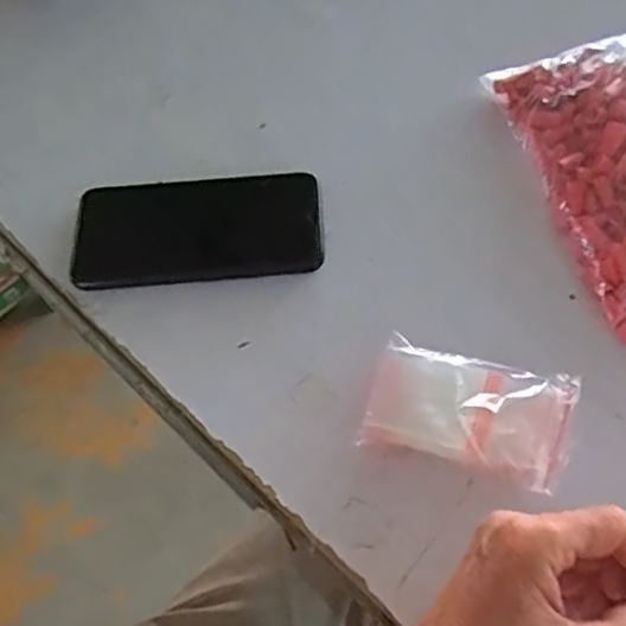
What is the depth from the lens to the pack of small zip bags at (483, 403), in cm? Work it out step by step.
Edge pixels: (371, 386), (567, 437)
True size across the line of sight ≈ 11.4 cm
Size in pixels = √((567 - 371)² + (437 - 386)²) = 203 px
Focal length ≈ 730 px
Depth = focal length × true size / size in pixels = 730 × 11.4 / 203 = 41.0 cm
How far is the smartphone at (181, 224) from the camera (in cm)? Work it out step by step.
Edge pixels: (73, 244), (322, 224)
True size across the line of sight ≈ 16.2 cm
Size in pixels = √((322 - 73)² + (244 - 224)²) = 250 px
Depth = focal length × true size / size in pixels = 730 × 16.2 / 250 = 47.3 cm
